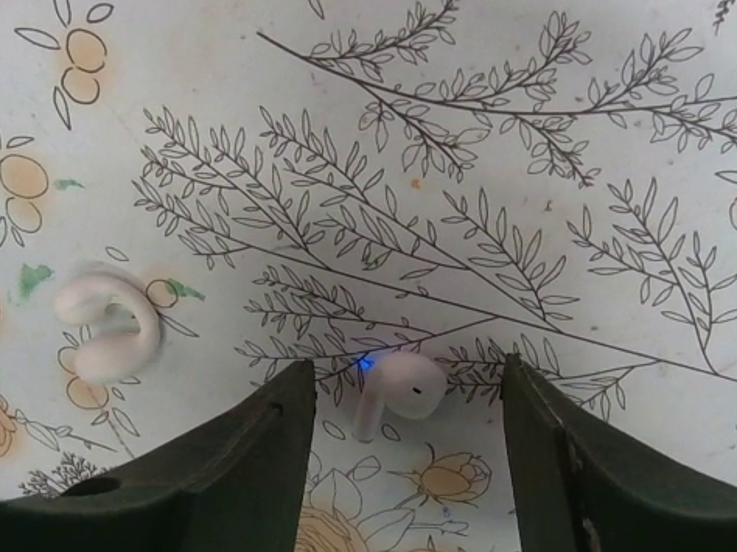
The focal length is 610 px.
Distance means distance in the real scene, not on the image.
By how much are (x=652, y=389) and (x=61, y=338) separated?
0.511ft

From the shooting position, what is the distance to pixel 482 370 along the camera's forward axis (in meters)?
0.151

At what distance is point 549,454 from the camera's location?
9.3cm

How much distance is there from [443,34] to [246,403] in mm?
83

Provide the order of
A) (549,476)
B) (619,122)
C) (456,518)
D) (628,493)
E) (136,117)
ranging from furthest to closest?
(456,518) → (136,117) → (619,122) → (549,476) → (628,493)

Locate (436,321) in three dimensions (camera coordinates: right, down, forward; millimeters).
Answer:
(17, 11, 148)

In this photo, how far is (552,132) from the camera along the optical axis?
128mm

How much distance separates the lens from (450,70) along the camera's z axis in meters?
0.128

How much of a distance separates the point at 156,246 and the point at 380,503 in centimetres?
9.2

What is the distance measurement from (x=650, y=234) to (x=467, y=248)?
0.041 m

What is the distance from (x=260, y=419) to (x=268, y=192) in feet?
0.198

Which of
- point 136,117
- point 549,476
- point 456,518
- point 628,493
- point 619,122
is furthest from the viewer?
point 456,518

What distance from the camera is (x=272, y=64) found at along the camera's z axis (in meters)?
0.135

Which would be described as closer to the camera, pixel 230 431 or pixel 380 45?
pixel 230 431

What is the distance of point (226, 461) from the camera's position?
8.6 centimetres

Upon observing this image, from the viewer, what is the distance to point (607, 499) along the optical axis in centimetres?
6.7

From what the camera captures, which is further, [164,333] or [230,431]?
[164,333]

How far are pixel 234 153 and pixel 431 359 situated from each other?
68mm

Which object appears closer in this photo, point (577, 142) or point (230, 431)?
point (230, 431)

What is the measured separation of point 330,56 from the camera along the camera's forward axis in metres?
0.132

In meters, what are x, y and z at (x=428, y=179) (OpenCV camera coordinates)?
(0.014, -0.021, 0.137)

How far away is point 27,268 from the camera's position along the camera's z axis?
16.6 cm

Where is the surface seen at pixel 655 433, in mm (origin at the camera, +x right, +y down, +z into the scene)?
(72, 40, 147)
